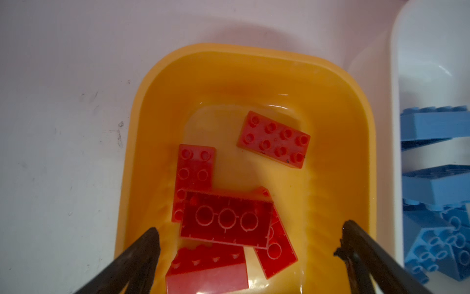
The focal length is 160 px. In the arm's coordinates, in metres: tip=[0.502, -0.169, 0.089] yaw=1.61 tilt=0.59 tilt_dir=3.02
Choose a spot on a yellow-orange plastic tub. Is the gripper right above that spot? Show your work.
Yellow-orange plastic tub: pixel (199, 91)
Spot straight below the gripper: (230, 223)
Gap right in the image ≈ -0.027 m
Gap up in the image ≈ 0.103 m
Image right, in the arm's axes = (cos(yaw), sin(yaw)) = (cos(1.61), sin(1.61)) = (-0.039, 0.999)
Image up, in the arm's axes = (-sin(yaw), cos(yaw)) = (-0.999, -0.039)
Move = gap right · image right + gap up · image up = -0.027 · (-0.039, 0.999) + 0.103 · (-0.999, -0.039) = (-0.102, -0.031) m
New position = tip + move = (0.502, -0.169) + (-0.102, -0.031) = (0.400, -0.200) m
Length of the move = √((-0.102)² + (-0.031)²) = 0.107 m
Lined up (within 0.02 m)? 0.107 ≥ 0.02, so no
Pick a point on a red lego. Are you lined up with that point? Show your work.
Red lego: pixel (268, 138)
Spot straight below the gripper: (230, 223)
Gap right in the image ≈ 0.036 m
Gap up in the image ≈ 0.063 m
Image right, in the arm's axes = (cos(yaw), sin(yaw)) = (cos(1.61), sin(1.61)) = (-0.039, 0.999)
Image up, in the arm's axes = (-sin(yaw), cos(yaw)) = (-0.999, -0.039)
Move = gap right · image right + gap up · image up = 0.036 · (-0.039, 0.999) + 0.063 · (-0.999, -0.039) = (-0.064, 0.034) m
New position = tip + move = (0.502, -0.169) + (-0.064, 0.034) = (0.438, -0.135) m
Length of the move = √((-0.064)² + 0.034²) = 0.072 m
Lined up (within 0.02 m)? 0.072 ≥ 0.02, so no
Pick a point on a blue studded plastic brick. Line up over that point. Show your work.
Blue studded plastic brick: pixel (425, 186)
Spot straight below the gripper: (230, 223)
Gap right in the image ≈ 0.153 m
Gap up in the image ≈ 0.023 m
Image right, in the arm's axes = (cos(yaw), sin(yaw)) = (cos(1.61), sin(1.61)) = (-0.039, 0.999)
Image up, in the arm's axes = (-sin(yaw), cos(yaw)) = (-0.999, -0.039)
Move = gap right · image right + gap up · image up = 0.153 · (-0.039, 0.999) + 0.023 · (-0.999, -0.039) = (-0.029, 0.152) m
New position = tip + move = (0.502, -0.169) + (-0.029, 0.152) = (0.473, -0.017) m
Length of the move = √((-0.029)² + 0.152²) = 0.155 m
Lined up before the move (within 0.02 m)? 0.155 ≥ 0.02, so no
